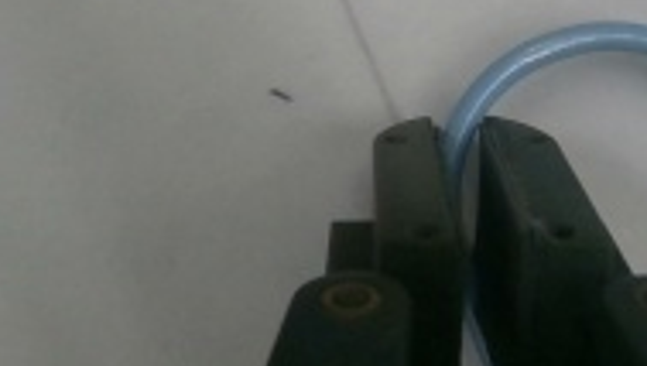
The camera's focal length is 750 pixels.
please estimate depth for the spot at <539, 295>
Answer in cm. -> 7.2 centimetres.
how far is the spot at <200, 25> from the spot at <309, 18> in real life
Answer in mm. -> 17 millimetres.
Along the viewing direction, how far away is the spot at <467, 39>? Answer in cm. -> 11.2 centimetres.
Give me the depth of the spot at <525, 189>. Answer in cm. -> 7.8 centimetres.
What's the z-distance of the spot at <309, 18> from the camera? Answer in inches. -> 4.5 inches.
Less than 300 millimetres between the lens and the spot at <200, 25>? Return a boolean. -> True
